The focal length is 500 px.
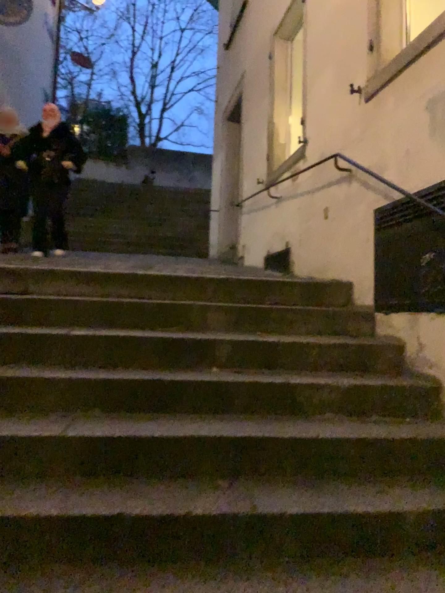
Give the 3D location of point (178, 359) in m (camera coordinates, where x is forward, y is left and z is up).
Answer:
(2.43, 0.21, -0.34)

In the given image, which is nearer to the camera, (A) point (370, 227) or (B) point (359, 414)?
(B) point (359, 414)

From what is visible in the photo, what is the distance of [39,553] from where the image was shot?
1.49 metres

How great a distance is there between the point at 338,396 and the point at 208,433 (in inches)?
27.9

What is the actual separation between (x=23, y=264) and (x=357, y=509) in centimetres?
227

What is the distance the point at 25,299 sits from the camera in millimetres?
2736

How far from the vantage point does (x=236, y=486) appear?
177 cm

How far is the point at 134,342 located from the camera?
8.23 ft

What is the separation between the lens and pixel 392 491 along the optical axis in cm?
181

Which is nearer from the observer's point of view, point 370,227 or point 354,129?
point 370,227

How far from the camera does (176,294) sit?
3.04 meters

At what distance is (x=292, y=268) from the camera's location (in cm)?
428

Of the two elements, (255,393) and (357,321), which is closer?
(255,393)

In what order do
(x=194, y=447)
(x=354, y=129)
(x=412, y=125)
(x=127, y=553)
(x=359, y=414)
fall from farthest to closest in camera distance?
1. (x=354, y=129)
2. (x=412, y=125)
3. (x=359, y=414)
4. (x=194, y=447)
5. (x=127, y=553)

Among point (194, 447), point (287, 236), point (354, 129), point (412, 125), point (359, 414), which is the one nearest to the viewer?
point (194, 447)

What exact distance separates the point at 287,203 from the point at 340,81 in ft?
4.17

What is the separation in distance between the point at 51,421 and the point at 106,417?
0.21 m

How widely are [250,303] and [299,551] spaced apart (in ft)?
5.26

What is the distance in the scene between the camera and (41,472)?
1.79m

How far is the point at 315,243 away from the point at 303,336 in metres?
1.32

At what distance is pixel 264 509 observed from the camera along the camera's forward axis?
5.36 feet

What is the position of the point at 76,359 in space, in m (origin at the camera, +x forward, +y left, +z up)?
(2.35, 0.69, -0.33)

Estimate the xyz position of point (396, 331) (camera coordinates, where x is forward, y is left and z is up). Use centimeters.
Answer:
(264, -93, -22)
